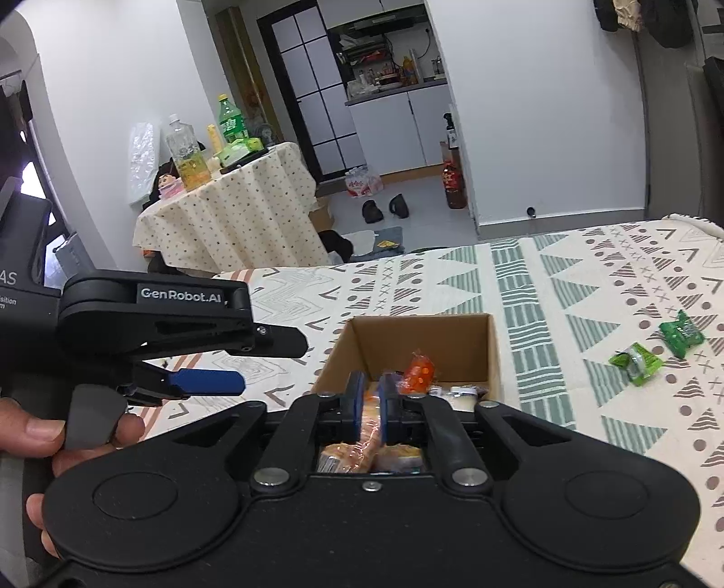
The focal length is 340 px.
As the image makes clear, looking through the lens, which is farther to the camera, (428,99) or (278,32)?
(278,32)

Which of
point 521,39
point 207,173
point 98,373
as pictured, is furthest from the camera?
point 521,39

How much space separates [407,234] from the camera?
5.973 ft

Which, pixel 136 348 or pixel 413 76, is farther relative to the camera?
pixel 413 76

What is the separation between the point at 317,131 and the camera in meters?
2.996

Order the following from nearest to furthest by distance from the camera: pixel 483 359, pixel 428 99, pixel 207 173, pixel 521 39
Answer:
1. pixel 483 359
2. pixel 207 173
3. pixel 521 39
4. pixel 428 99

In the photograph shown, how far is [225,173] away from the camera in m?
0.807

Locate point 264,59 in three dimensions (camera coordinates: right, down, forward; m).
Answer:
(-1.049, -2.330, 2.583)

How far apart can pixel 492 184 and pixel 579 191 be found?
435mm

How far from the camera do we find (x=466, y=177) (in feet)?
5.094

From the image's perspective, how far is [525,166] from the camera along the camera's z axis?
1.315m

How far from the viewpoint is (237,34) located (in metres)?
2.341

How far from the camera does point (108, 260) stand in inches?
50.34

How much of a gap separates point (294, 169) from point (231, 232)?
0.911ft

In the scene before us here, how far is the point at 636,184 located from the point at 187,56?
2319 millimetres

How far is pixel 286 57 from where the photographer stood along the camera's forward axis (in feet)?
8.411

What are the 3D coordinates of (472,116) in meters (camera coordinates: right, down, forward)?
(0.428, -0.765, 1.241)

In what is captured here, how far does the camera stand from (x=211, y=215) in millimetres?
794

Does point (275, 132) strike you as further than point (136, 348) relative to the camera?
Yes

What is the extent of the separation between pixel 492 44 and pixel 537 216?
32.34 inches

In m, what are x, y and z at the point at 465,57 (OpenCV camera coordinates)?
(0.383, -0.982, 1.086)

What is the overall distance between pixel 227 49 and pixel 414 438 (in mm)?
3678

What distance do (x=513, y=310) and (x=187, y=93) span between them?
1.800 m
